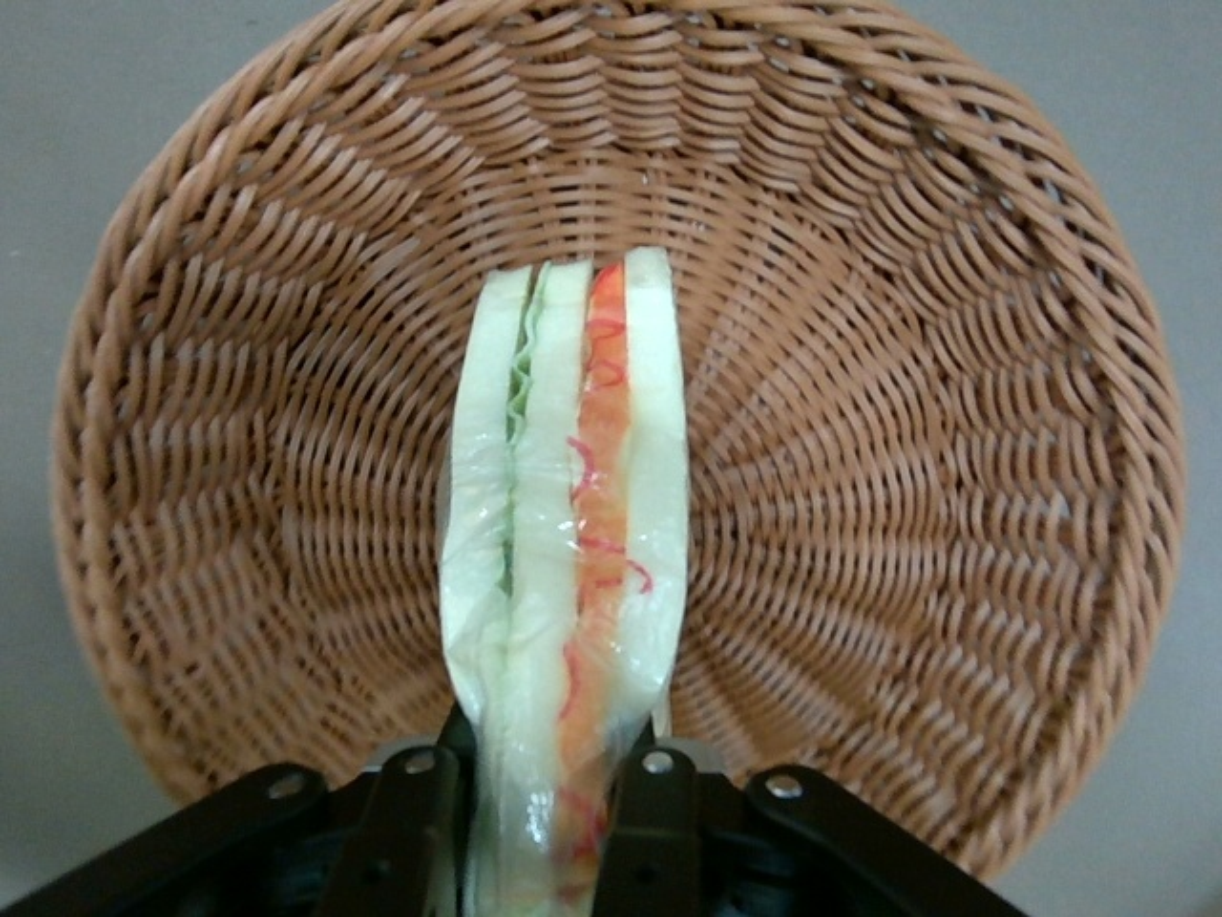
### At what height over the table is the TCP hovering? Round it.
9 cm

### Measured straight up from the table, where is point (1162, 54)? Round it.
0 cm

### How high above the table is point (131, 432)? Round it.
5 cm

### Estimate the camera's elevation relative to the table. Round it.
24 cm

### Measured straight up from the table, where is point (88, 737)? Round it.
0 cm

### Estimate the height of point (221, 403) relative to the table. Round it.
3 cm

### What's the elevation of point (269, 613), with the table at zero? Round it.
2 cm

